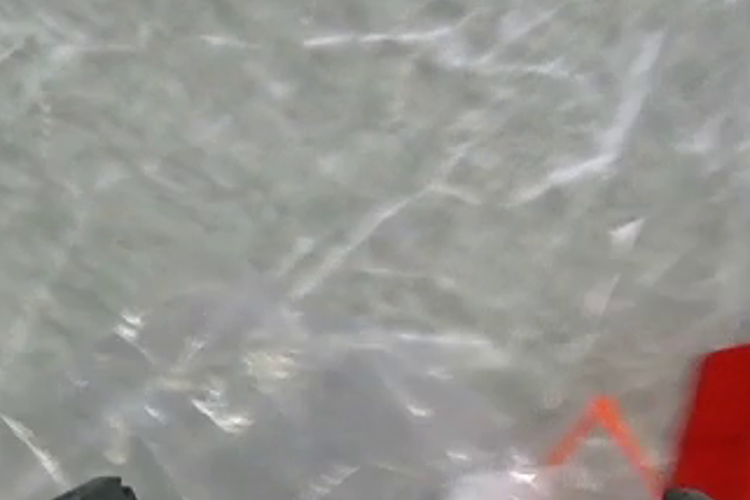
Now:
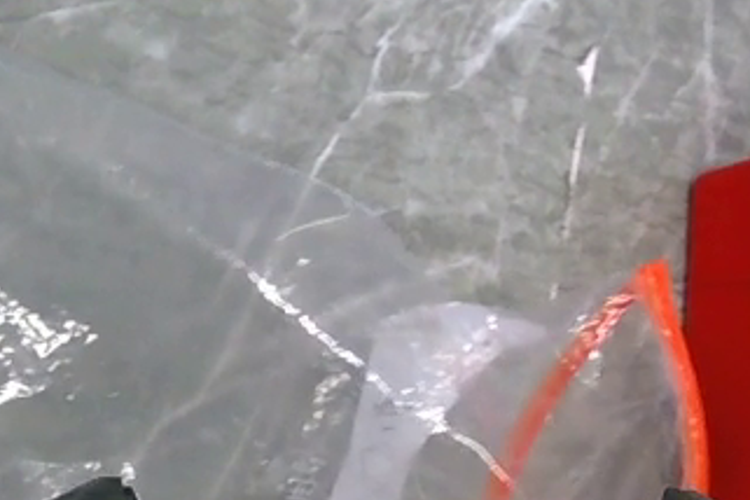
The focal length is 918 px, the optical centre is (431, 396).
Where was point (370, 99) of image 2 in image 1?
[434, 188]
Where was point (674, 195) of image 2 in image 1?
[678, 364]
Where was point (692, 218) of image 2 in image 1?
[691, 389]
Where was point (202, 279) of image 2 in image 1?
[255, 266]
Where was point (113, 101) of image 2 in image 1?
[232, 112]
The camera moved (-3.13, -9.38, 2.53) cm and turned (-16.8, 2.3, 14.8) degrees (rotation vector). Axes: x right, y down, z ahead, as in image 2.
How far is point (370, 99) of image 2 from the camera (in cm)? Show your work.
Match in image 1: (434, 188)
Lens distortion: small
Corrected for the turn = (434, 188) rotated by (16.8, -2.3, -14.8) degrees = (298, -110)
Disparity in y = -110 - 99 = -209 px
Pixels from centre = -110 - 396 = -506 px
Depth = (focal length * move down - pixels from centre * move ahead) / disparity = (918 * (-9.38) - (-506) * 2.53) / (-209) = (-8610.84 - (-1280.18)) / (-209) = -7330.66 / (-209) = 35.1 cm
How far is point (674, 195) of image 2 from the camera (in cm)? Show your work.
Match in image 1: (678, 364)
Lens distortion: small
Corrected for the turn = (678, 364) rotated by (16.8, -2.3, -14.8) degrees = (601, 26)
Disparity in y = 26 - 195 = -169 px
Pixels from centre = 26 - 396 = -370 px
Depth = (focal length * move down - pixels from centre * move ahead) / disparity = (918 * (-9.38) - (-370) * 2.53) / (-169) = (-8610.84 - (-936.1)) / (-169) = -7674.74 / (-169) = 45.4 cm
